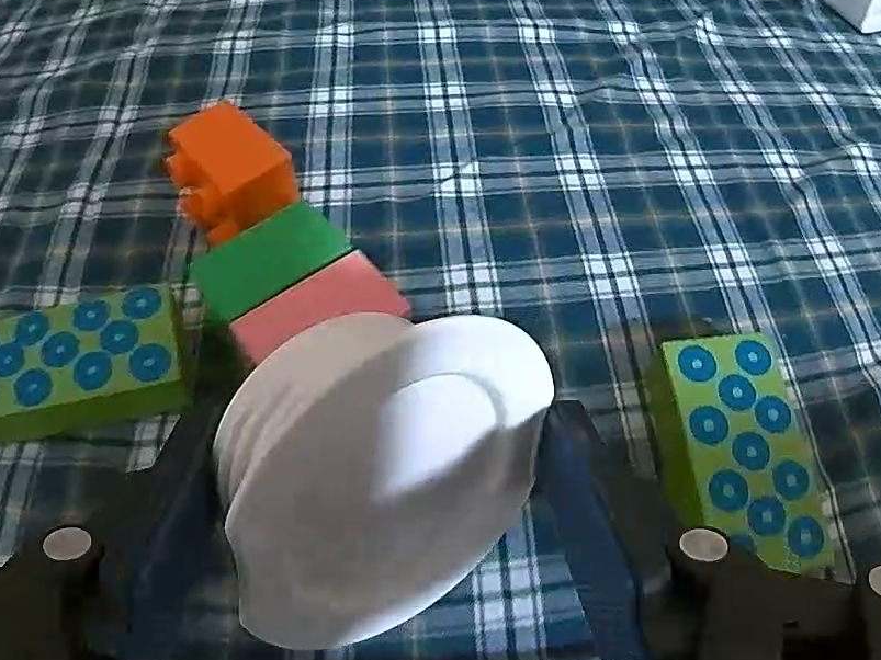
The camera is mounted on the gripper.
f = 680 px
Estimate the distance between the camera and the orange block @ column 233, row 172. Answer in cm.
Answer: approximately 16.4 centimetres
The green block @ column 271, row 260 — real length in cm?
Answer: approximately 3.2 centimetres
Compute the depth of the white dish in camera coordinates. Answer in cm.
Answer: approximately 9.5 centimetres
